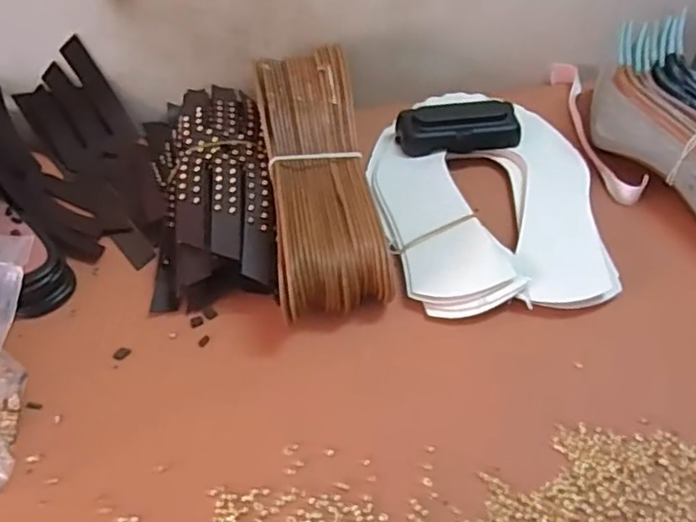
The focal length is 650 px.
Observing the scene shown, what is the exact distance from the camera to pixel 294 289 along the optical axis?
438 millimetres

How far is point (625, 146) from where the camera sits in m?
0.558

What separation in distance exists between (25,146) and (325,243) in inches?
12.18

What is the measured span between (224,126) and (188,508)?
0.949 ft

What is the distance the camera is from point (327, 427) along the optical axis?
41.8cm

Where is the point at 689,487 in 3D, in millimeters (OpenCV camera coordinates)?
(206, 136, 393)

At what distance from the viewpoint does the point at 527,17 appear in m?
0.625

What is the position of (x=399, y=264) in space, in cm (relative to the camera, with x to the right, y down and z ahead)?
(4.0, 0.3, 50.3)

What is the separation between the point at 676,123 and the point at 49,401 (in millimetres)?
503

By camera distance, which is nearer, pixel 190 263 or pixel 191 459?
pixel 191 459

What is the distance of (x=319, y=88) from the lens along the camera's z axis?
528mm

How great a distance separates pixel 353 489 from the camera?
392 mm

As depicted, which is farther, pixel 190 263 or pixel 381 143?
pixel 381 143

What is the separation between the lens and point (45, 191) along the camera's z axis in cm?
54.1

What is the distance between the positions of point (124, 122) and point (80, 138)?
0.040m

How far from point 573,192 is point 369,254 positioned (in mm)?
197

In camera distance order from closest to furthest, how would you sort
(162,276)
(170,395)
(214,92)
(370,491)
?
(370,491)
(170,395)
(162,276)
(214,92)

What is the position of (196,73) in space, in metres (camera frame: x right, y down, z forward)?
(-0.137, -0.170, 0.591)

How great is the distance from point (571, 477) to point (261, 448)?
0.627 ft

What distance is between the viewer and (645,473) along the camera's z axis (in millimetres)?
398

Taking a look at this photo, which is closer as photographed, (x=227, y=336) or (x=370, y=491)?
(x=370, y=491)

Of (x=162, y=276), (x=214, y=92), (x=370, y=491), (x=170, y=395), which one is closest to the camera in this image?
(x=370, y=491)

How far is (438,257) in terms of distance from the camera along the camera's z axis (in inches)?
19.44
